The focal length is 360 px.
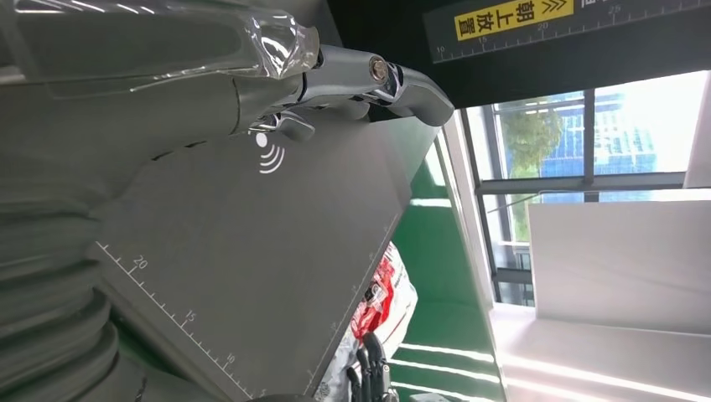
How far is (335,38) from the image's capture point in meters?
0.320

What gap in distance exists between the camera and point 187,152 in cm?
20.0
